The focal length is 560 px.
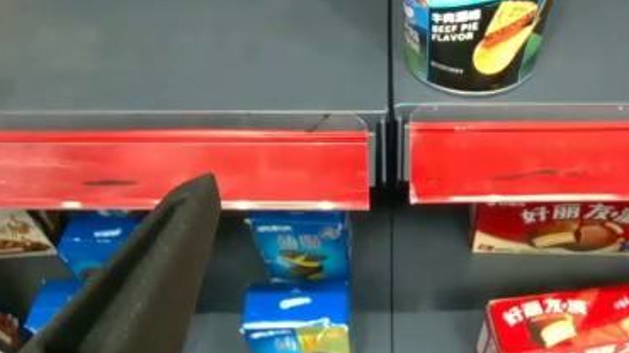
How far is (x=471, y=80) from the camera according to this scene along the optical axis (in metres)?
0.240

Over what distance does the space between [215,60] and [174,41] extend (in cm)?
2.9

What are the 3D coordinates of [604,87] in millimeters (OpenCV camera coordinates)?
(134, -42, 243)

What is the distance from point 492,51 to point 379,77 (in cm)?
6.1

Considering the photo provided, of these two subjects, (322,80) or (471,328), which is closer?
(322,80)

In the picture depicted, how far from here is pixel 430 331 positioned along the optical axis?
549 mm

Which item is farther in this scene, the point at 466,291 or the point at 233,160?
the point at 466,291

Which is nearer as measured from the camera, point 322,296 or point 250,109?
point 250,109

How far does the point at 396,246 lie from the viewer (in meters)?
0.616

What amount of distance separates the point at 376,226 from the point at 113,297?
555mm

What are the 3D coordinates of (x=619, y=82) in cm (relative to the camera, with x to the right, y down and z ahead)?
(14.2, -4.5, 24.4)

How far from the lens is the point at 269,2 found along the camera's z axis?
324mm

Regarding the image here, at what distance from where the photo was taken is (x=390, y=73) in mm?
273

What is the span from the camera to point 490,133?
9.34 inches

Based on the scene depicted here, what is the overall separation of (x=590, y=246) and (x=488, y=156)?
0.389m

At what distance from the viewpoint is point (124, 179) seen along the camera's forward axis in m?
0.284

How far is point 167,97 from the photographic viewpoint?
28.4cm

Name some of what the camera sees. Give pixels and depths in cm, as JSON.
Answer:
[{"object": "red shelf edge strip", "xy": [111, 170], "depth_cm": 28.2}]
